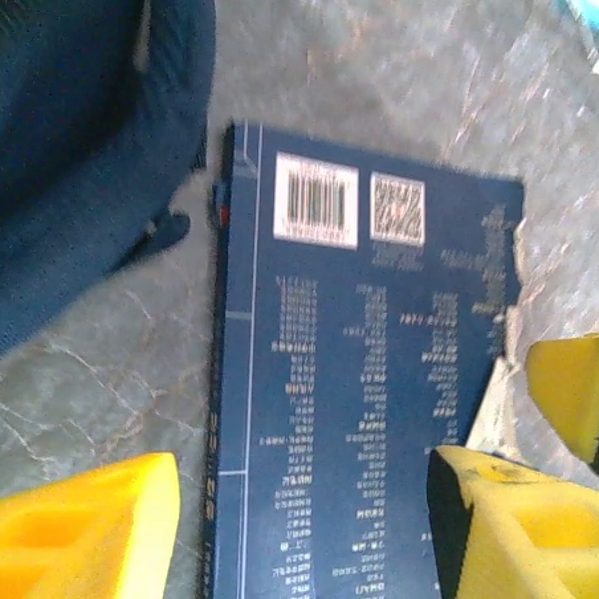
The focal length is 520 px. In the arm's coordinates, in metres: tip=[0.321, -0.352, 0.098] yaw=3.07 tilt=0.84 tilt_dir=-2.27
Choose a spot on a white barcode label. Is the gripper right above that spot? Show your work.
White barcode label: pixel (317, 195)
Spot straight below the gripper: (162, 438)
Gap right in the image ~ 0.048 m
Gap up in the image ~ 0.083 m
Image right, in the arm's axes = (cos(yaw), sin(yaw)) = (cos(3.07), sin(3.07)) = (-0.997, 0.072)
Image up, in the arm's axes = (-sin(yaw), cos(yaw)) = (-0.072, -0.997)
Move = gap right * image right + gap up * image up = 0.048 * (-0.997, 0.072) + 0.083 * (-0.072, -0.997) = (-0.054, -0.079) m
Goal = tip + move = (0.321, -0.352) + (-0.054, -0.079) = (0.267, -0.431) m
Length of the move = sqrt((-0.054)**2 + (-0.079)**2) = 0.096 m
Lined up (within 0.02 m)? 0.096 >= 0.02, so no
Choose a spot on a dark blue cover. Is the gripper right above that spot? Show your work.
Dark blue cover: pixel (361, 341)
Spot straight below the gripper: (162, 438)
Gap right in the image ~ 0.066 m
Gap up in the image ~ 0.032 m
Image right, in the arm's axes = (cos(yaw), sin(yaw)) = (cos(3.07), sin(3.07)) = (-0.997, 0.072)
Image up, in the arm's axes = (-sin(yaw), cos(yaw)) = (-0.072, -0.997)
Move = gap right * image right + gap up * image up = 0.066 * (-0.997, 0.072) + 0.032 * (-0.072, -0.997) = (-0.068, -0.027) m
Goal = tip + move = (0.321, -0.352) + (-0.068, -0.027) = (0.253, -0.379) m
Length of the move = sqrt((-0.068)**2 + (-0.027)**2) = 0.073 m
Lined up (within 0.02 m)? 0.073 >= 0.02, so no
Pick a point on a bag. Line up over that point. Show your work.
Bag: pixel (31, 155)
Spot straight below the gripper: (162, 438)
Gap right in the image ~ -0.047 m
Gap up in the image ~ 0.059 m
Image right, in the arm's axes = (cos(yaw), sin(yaw)) = (cos(3.07), sin(3.07)) = (-0.997, 0.072)
Image up, in the arm's axes = (-sin(yaw), cos(yaw)) = (-0.072, -0.997)
Move = gap right * image right + gap up * image up = -0.047 * (-0.997, 0.072) + 0.059 * (-0.072, -0.997) = (0.043, -0.062) m
Goal = tip + move = (0.321, -0.352) + (0.043, -0.062) = (0.364, -0.414) m
Length of the move = sqrt(0.043**2 + (-0.062)**2) = 0.075 m
Lined up before the move (within 0.02 m)? 0.075 >= 0.02, so no
